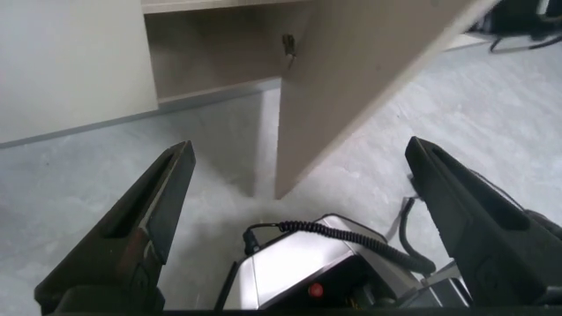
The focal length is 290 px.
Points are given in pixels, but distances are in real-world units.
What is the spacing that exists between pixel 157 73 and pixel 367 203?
744mm

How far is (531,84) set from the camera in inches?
63.02

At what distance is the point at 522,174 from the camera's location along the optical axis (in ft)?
4.173

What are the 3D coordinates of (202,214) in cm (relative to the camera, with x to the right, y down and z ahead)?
(-21.6, 15.4, 77.3)

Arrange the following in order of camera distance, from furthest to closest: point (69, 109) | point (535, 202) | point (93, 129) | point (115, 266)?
point (535, 202) → point (93, 129) → point (69, 109) → point (115, 266)

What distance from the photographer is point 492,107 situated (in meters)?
1.392

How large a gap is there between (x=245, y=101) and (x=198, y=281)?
0.561m

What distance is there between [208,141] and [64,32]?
456mm

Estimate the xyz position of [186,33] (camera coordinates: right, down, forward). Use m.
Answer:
(-0.272, -0.355, 0.813)

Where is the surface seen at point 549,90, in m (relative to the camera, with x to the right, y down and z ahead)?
(1.551, -0.390, 1.641)

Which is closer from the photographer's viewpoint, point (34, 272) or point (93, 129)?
point (34, 272)

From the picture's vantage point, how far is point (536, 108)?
1.527m

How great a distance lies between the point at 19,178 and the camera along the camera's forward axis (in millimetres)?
661

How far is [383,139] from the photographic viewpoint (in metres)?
1.085

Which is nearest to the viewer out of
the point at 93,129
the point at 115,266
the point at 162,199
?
the point at 115,266

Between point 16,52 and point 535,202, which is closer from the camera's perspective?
point 16,52

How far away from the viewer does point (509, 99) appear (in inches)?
57.86

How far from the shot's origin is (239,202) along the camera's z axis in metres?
0.818

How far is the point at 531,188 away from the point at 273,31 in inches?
51.67

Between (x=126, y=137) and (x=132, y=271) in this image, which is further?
(x=126, y=137)

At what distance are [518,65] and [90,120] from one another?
2100mm

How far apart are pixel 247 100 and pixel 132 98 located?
0.381 metres

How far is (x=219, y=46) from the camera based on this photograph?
83.6 centimetres
